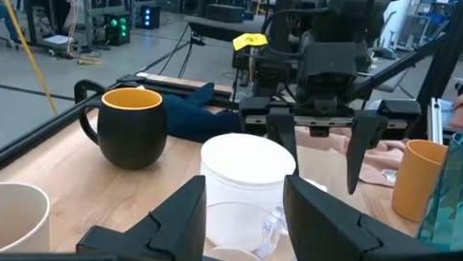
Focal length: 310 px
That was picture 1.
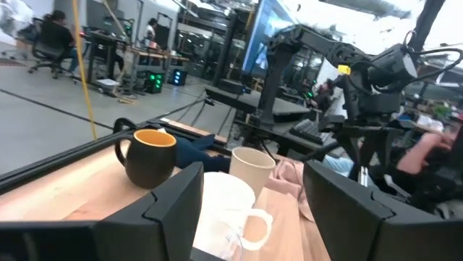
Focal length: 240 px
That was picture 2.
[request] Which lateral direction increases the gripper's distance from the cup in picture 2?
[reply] right
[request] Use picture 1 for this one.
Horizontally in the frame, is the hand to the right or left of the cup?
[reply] left
